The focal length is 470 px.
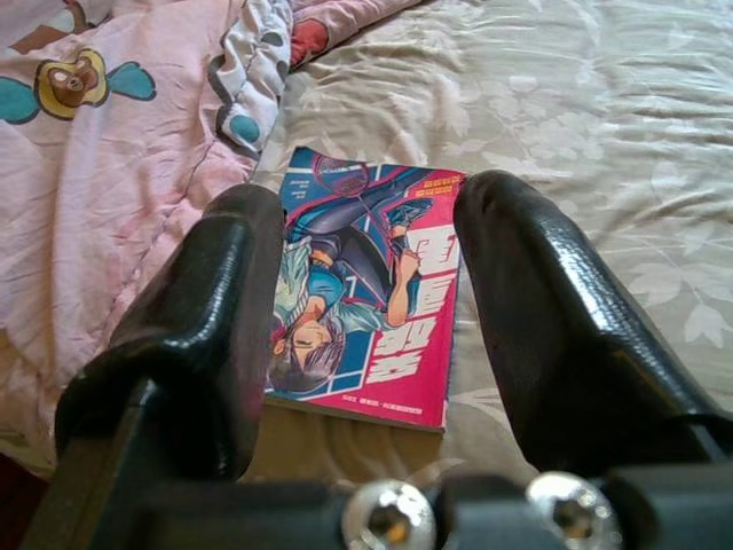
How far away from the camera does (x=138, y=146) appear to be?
0.386 metres

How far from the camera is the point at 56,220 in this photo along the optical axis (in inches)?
13.22

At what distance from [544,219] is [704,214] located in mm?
364

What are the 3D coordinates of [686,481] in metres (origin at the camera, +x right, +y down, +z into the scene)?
(0.037, 0.024, 0.052)

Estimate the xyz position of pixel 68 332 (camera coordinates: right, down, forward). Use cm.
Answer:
(-19.9, 4.1, 30.5)

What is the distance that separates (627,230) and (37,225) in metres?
0.448

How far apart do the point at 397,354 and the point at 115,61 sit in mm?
368

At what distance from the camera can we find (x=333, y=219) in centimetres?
35.6

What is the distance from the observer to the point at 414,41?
1.678 ft

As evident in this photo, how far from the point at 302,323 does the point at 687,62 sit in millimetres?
471

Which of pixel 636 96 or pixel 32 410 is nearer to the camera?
pixel 32 410

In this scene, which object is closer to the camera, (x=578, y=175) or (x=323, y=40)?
(x=578, y=175)

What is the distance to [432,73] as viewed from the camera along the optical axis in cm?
47.5

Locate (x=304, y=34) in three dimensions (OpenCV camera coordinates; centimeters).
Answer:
(-6.6, -26.0, 49.8)

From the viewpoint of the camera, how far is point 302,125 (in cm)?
44.4

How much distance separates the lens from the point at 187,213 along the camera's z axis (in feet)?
1.186

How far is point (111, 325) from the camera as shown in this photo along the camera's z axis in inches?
12.19

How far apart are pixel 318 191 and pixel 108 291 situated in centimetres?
17.2

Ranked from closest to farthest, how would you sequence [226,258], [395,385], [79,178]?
[226,258]
[395,385]
[79,178]

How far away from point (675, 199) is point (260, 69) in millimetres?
384

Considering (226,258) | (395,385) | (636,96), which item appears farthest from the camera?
(636,96)

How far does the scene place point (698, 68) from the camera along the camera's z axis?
1.481ft
